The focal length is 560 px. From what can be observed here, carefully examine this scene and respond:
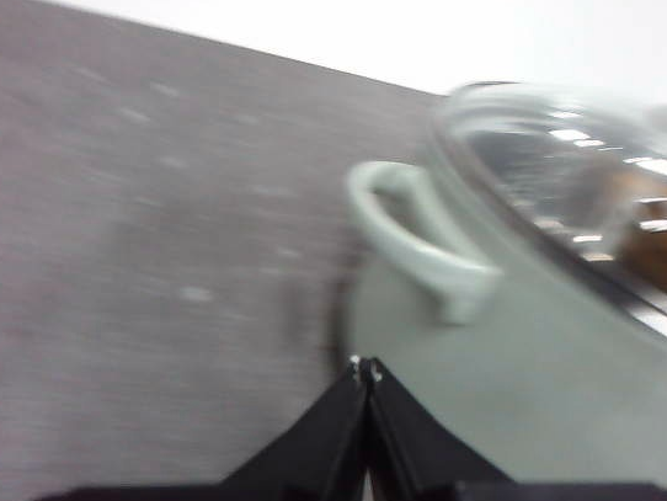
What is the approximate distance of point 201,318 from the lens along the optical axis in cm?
30.2

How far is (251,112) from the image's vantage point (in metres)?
0.546

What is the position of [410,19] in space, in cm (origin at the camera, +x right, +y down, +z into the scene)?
(9.9, -29.8, 72.4)

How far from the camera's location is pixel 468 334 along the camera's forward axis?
19.1 centimetres

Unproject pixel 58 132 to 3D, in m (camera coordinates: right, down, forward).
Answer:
(-0.197, -0.085, 0.418)

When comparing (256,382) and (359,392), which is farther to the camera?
(256,382)

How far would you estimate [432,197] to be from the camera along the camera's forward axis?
0.684 feet

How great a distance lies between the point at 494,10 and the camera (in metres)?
0.733

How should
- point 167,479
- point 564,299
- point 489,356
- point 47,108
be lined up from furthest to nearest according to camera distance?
point 47,108 → point 167,479 → point 489,356 → point 564,299

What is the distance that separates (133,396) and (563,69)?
75.5cm

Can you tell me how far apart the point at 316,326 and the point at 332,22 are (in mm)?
513

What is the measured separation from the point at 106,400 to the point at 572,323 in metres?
0.193

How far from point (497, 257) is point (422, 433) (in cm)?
9.8

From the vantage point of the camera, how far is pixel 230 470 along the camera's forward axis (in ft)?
0.768

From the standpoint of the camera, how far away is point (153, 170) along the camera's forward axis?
411mm

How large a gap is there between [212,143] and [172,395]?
0.266 meters

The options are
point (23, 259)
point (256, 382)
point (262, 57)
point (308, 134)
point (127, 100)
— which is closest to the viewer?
point (256, 382)

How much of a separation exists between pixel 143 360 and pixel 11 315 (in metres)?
0.064

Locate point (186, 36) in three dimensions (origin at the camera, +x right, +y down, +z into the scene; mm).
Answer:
(-172, -251, 677)

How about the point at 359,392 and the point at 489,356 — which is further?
the point at 489,356

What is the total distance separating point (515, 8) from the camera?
734 millimetres

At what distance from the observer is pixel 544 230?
0.167m

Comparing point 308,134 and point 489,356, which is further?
point 308,134
